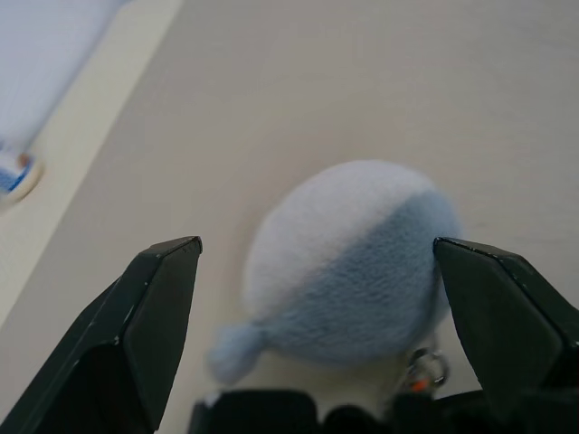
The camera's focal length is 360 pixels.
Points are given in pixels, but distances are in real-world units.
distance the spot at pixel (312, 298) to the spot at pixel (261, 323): 2 cm
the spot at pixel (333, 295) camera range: 10 cm
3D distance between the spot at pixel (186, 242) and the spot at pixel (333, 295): 4 cm
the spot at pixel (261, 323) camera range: 11 cm
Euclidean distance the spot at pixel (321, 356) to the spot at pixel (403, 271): 3 cm
